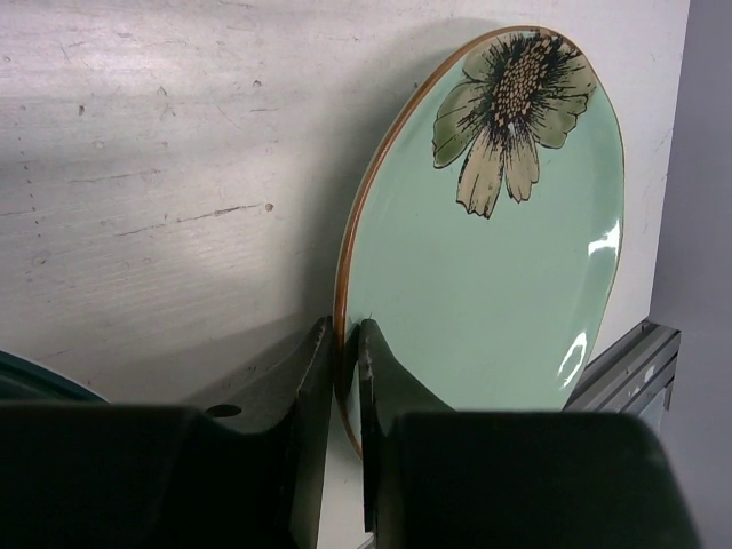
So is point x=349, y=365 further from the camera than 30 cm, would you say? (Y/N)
N
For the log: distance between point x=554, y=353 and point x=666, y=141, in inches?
7.8 in
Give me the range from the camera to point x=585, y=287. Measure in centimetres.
26.0 cm
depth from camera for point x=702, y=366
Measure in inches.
16.6 in
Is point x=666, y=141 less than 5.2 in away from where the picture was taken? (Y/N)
N
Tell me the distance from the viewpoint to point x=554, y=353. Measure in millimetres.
256 mm
